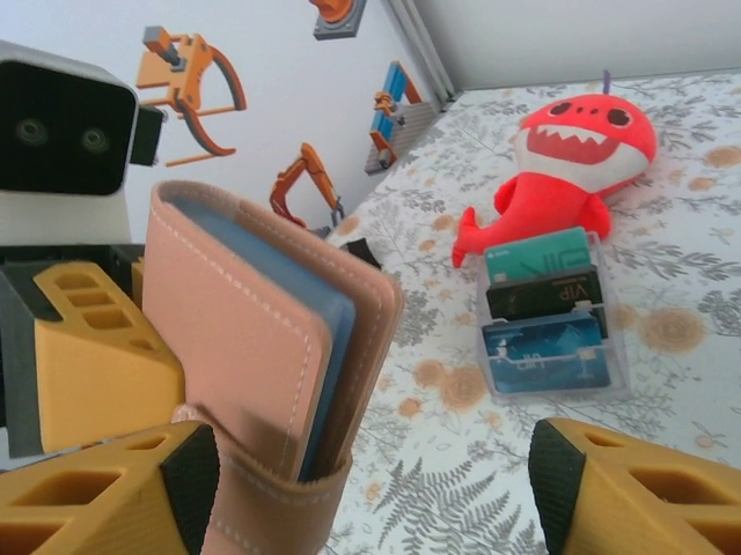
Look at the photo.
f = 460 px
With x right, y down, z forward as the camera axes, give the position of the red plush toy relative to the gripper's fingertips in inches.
(7.7, -6.1, 12.9)
